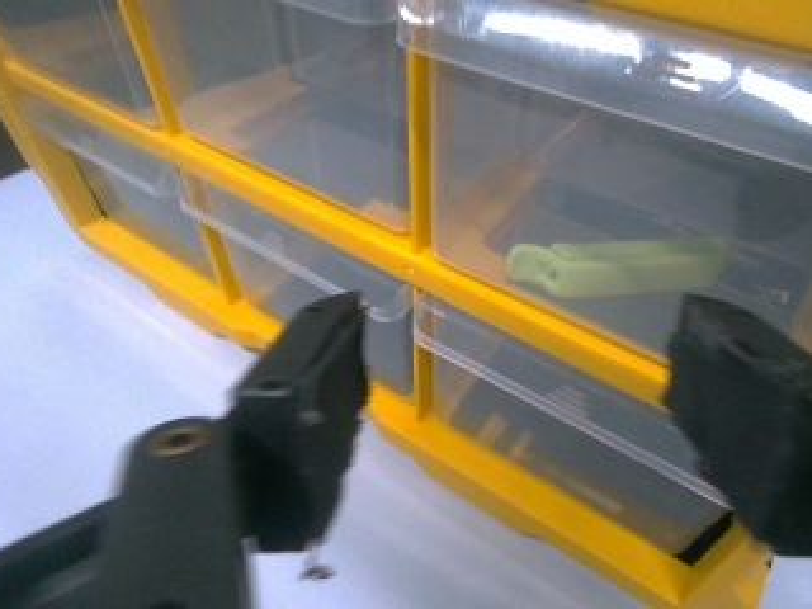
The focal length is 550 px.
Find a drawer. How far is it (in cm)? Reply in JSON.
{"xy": [574, 455], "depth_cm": 19.8}
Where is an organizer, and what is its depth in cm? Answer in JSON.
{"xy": [282, 262], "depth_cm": 20.9}
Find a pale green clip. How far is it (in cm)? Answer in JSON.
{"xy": [653, 265], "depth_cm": 13.2}
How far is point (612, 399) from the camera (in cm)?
15.9
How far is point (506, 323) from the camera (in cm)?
16.7
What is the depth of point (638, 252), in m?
0.132
